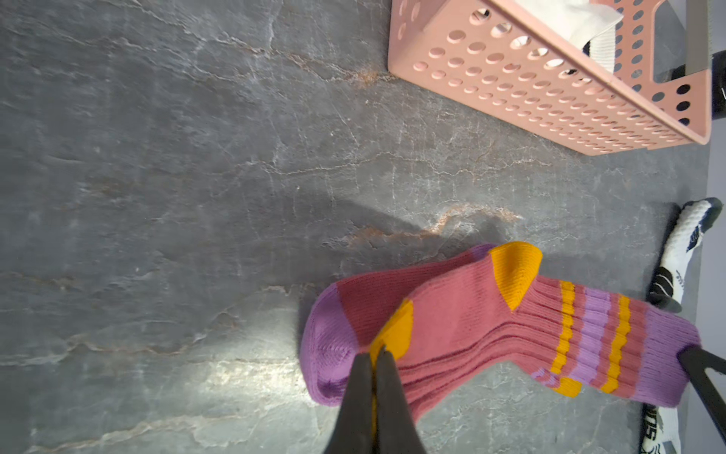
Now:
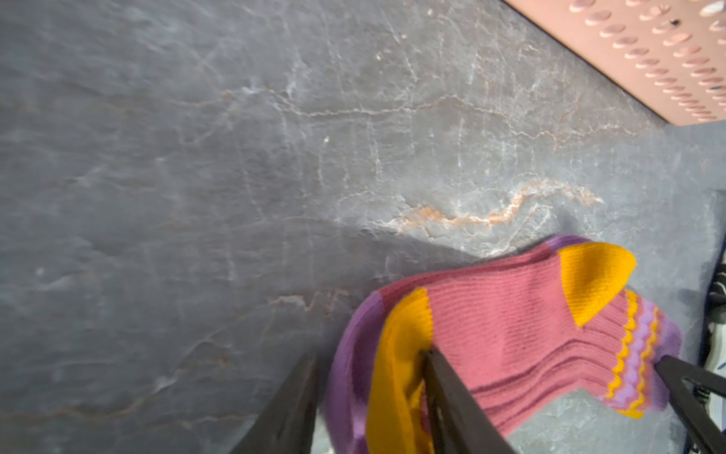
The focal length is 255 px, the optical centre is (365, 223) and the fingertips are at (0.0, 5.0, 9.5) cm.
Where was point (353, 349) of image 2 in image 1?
[318, 325]
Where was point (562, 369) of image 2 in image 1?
[496, 344]
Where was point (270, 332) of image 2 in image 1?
[262, 309]
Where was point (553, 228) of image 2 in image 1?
[476, 239]
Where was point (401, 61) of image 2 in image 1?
[347, 135]
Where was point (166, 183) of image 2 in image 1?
[203, 219]
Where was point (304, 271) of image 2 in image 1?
[284, 270]
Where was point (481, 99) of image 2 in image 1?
[408, 152]
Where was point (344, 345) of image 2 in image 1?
[311, 320]
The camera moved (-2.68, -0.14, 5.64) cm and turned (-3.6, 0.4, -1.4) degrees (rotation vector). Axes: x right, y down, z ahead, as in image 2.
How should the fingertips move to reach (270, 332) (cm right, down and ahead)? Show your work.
Match in image 1: (262, 309)
Lens distortion: small
Without the rotation = (262, 309) rotated by (3.6, -0.4, 1.4) degrees = (260, 289)
Disparity in y = 289 - 332 = -43 px
Pixels from centre = 289 - 223 = 66 px
Depth = (focal length * move down - pixels from centre * move ahead) / disparity = (255 * (-0.14) - 66 * 5.64) / (-43) = (-35.7 - 372.24) / (-43) = -407.94 / (-43) = 9.5 cm
Right of the camera: about -3.6 cm
Down from the camera: about 3.8 cm
Offset = (right, down, depth) - fingertips = (-3.6, 3.8, 9.5) - (0.0, 5.0, 9.5) = (-3.6, -1.2, 0.0) cm
Between the fingers? maybe
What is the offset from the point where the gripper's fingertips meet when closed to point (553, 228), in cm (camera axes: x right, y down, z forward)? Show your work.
Match in image 1: (476, 239)
Lens distortion: small
Without the rotation = (476, 239) rotated by (3.6, -0.4, 1.4) degrees = (473, 226)
Disparity in x = 473 - 553 = -80 px
Pixels from centre = 473 - 365 = 108 px
Depth = (focal length * move right - pixels from centre * move ahead) / disparity = (255 * (-2.68) - 108 * 5.64) / (-80) = (-683.4 - 609.12) / (-80) = -1292.52 / (-80) = 16.2 cm
Right of the camera = (x - centre x) * depth / focal length = (553 - 365) * 16.2 / 255 = 11.9 cm
Down from the camera = (y - centre y) * depth / focal length = (228 - 223) * 16.2 / 255 = 0.3 cm
Offset = (right, down, depth) - fingertips = (11.9, 0.3, 16.2) - (0.0, 5.0, 9.5) = (11.9, -4.7, 6.7) cm
Between the fingers? no
